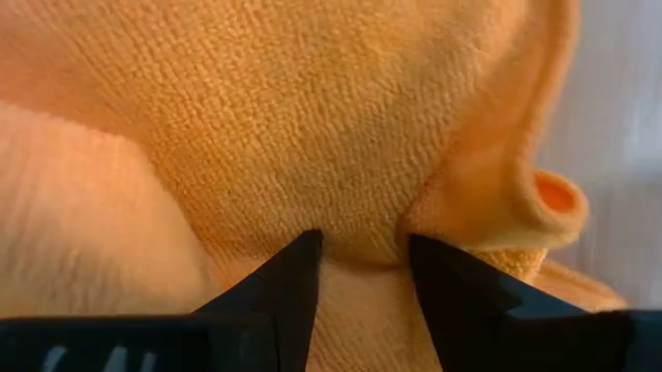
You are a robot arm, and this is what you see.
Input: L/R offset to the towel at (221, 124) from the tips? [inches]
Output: Roughly 1.6 in to the left for the towel at (221, 124).
